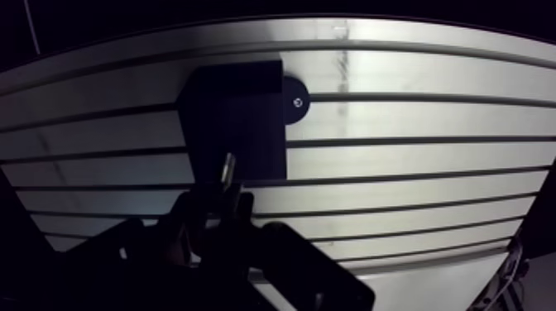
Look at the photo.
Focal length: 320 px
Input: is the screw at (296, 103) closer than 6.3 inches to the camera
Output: No.
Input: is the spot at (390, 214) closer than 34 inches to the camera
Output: Yes.
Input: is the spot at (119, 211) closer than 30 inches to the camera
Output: Yes.
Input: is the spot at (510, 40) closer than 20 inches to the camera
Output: Yes.
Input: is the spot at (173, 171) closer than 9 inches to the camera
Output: No.
